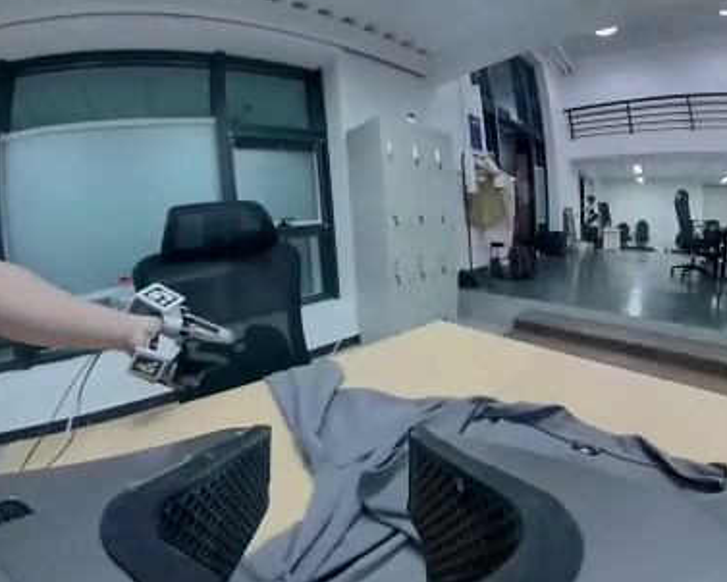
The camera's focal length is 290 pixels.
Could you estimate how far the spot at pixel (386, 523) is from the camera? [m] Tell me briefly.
Approximately 0.224 m.
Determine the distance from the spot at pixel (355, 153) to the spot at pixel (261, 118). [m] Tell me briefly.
Estimated: 0.945 m.
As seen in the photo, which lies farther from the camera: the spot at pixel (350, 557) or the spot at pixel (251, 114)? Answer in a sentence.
That's the spot at pixel (251, 114).
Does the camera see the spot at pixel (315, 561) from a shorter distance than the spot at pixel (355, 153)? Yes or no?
yes
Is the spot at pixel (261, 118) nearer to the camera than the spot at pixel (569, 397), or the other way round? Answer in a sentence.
The spot at pixel (569, 397) is closest.
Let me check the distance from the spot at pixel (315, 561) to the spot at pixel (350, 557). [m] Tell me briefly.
Around 0.029 m, point to point.
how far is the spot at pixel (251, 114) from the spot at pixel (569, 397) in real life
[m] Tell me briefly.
Best guess: 2.798 m.
